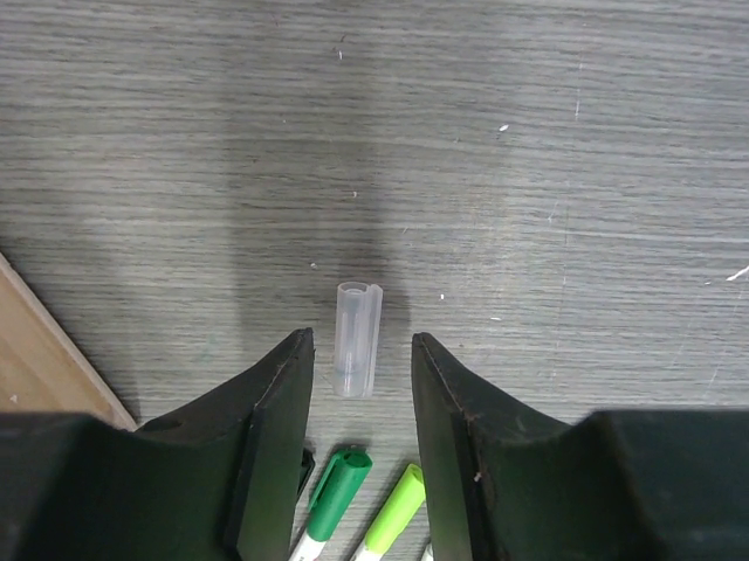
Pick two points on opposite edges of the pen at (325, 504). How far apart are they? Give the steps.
Physical span ≈ 1.4 cm
Endpoints: (312, 497), (342, 514)
Span in pixels = √((342 - 312)² + (514 - 497)²) = 34 px
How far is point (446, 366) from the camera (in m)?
0.108
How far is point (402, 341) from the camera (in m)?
0.165
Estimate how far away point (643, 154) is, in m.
0.145
